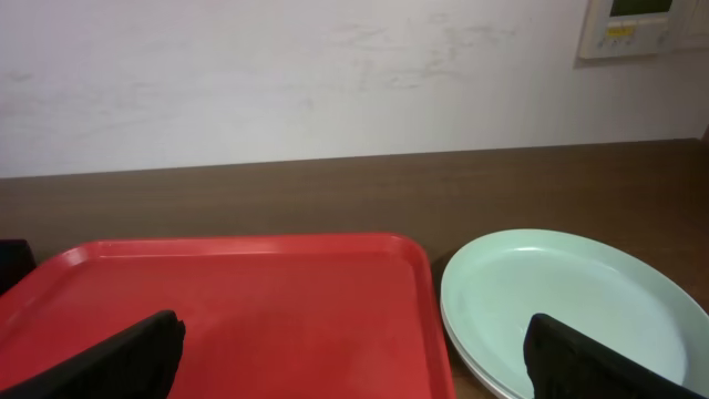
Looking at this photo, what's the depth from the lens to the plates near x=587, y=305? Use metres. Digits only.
0.295
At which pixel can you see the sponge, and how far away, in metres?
not in frame
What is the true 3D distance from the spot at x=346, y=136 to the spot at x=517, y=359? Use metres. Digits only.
0.428
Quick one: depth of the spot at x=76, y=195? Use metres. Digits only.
0.566
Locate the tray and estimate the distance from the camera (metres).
x=222, y=299, 0.338 metres
